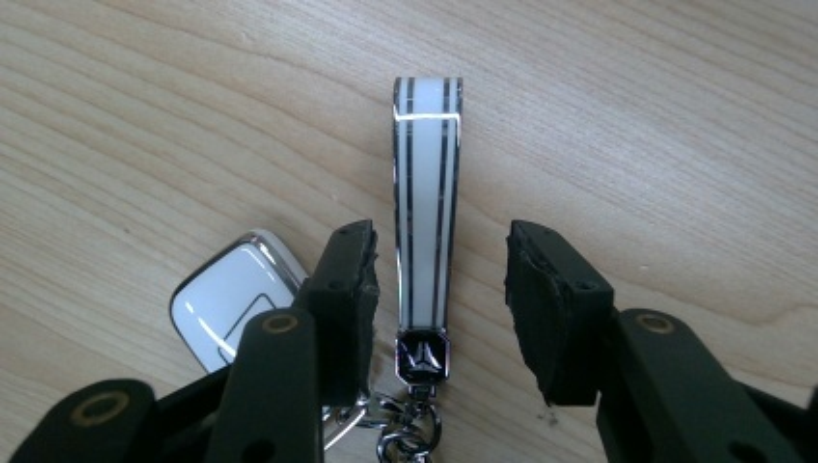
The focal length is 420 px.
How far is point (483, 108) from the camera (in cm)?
12.4
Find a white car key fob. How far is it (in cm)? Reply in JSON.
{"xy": [226, 298], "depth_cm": 12.2}
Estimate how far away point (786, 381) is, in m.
0.127
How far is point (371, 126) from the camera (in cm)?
12.7
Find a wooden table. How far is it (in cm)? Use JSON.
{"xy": [676, 116], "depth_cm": 12.0}
